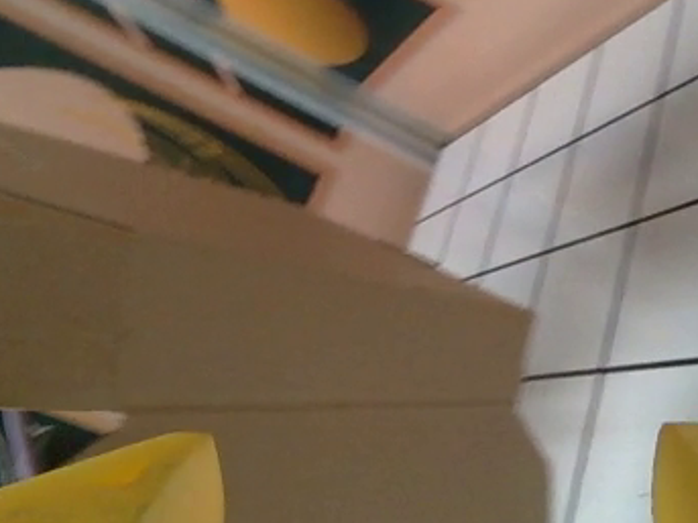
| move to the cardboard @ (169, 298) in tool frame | Left: 57 millimetres, down: 33 millimetres and forward: 80 millimetres. |
